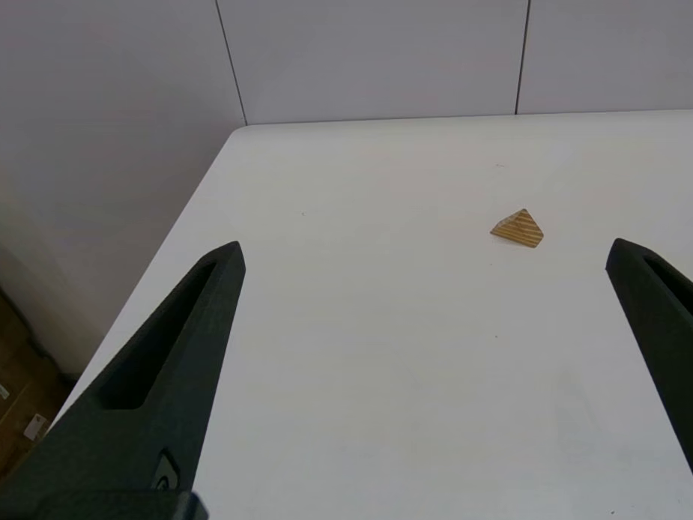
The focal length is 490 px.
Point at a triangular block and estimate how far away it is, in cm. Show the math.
Pixel: (518, 229)
Edges: (502, 219), (542, 233)
Size in the image = √((542 − 502)² + (233 − 219)²) = 42 px
Actual size ≈ 4.1 cm
Depth = focal length × actual size ÷ size in the image = 490 × 4.1 ÷ 42 = 47.8 cm
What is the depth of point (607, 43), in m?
0.649
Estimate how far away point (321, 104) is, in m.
0.707
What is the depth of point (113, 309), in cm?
101.4
